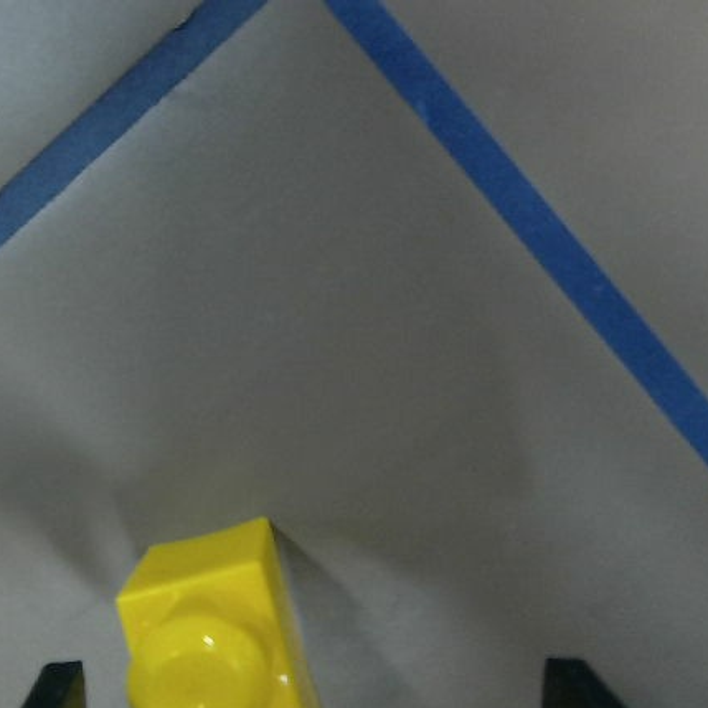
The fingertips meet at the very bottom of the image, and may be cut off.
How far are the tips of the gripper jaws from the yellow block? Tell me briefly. Roughly 3 cm.
